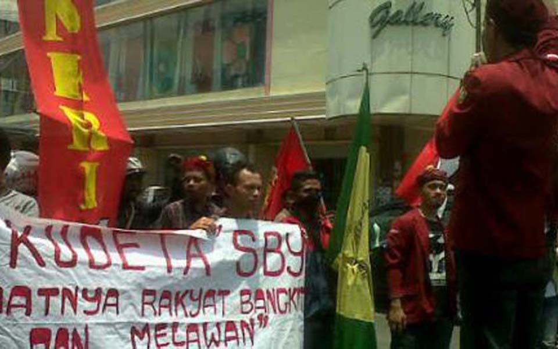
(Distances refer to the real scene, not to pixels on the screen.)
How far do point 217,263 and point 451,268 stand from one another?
1.64 m

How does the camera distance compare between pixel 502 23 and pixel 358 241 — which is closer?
pixel 502 23

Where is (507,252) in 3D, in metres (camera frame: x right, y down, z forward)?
(0.78, 0.26, 3.11)

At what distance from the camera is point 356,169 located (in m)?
4.80

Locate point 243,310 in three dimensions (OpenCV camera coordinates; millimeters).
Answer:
(-176, 680, 4551)

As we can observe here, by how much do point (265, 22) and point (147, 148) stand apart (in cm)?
669

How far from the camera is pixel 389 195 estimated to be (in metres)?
17.6

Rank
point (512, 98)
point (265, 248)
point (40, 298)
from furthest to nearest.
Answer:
point (265, 248), point (40, 298), point (512, 98)

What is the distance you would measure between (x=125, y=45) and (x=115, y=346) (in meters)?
22.4

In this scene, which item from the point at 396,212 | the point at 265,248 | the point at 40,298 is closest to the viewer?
the point at 40,298

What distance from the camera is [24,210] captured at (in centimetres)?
457

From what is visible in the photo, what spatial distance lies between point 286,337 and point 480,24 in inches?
385

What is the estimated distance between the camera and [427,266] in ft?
17.7

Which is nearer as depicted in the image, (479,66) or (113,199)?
(479,66)

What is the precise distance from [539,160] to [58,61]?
222cm

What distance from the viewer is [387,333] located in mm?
9008

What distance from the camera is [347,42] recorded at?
17.6 meters

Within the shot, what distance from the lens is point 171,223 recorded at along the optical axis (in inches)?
201

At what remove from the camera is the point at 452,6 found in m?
17.0

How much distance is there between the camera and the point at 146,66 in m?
24.8

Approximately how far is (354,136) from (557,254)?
8.06 ft

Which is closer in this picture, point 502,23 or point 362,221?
point 502,23

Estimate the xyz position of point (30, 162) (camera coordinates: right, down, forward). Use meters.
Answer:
(-1.63, -0.08, 5.99)
